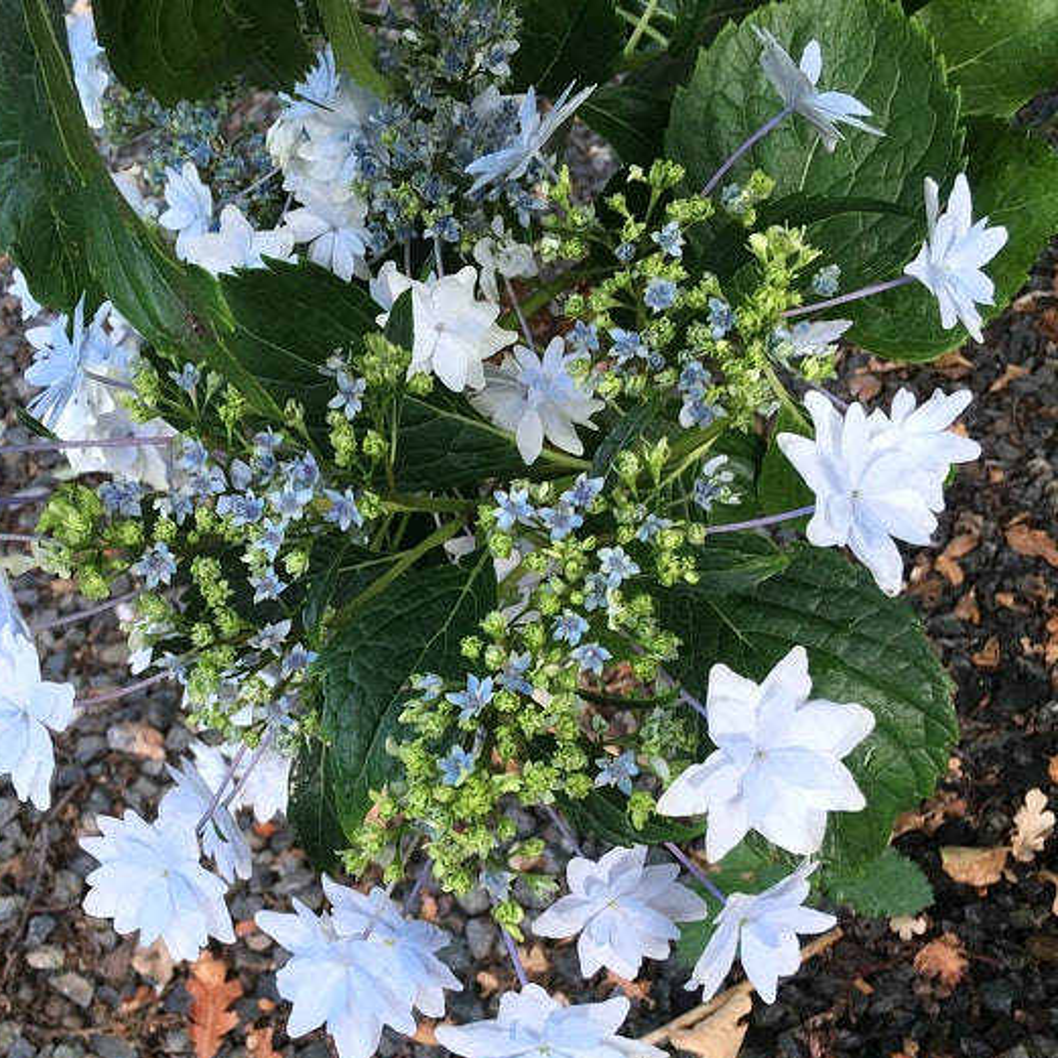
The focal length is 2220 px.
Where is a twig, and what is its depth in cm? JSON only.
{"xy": [732, 994], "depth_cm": 70.6}
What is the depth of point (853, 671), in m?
0.491
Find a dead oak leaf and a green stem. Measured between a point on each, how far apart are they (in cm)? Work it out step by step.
Dead oak leaf: pixel (210, 1006), depth ≈ 73.2 cm
Green stem: pixel (397, 571), depth ≈ 47.5 cm
Offset across the image ≈ 15.4 cm
Depth offset = 73.2 - 47.5 = 25.7 cm
Straight-line distance = √(offset across the image² + depth offset²) = √(15.4² + 25.7²) = 30.0 cm
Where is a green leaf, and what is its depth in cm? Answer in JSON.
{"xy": [841, 673], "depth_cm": 49.1}
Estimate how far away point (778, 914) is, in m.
0.462
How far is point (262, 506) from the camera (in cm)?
44.3
